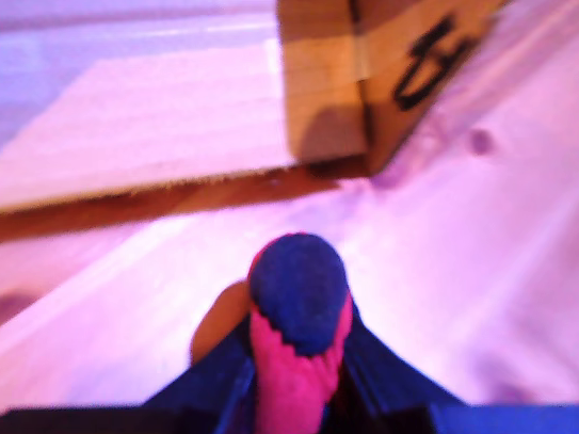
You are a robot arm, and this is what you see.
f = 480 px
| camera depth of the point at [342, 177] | 18.0 centimeters |
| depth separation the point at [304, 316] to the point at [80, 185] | 5.7 centimeters |
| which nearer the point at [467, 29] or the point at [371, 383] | the point at [371, 383] |
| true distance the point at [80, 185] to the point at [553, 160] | 18.6 centimeters |
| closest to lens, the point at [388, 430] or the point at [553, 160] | the point at [388, 430] |
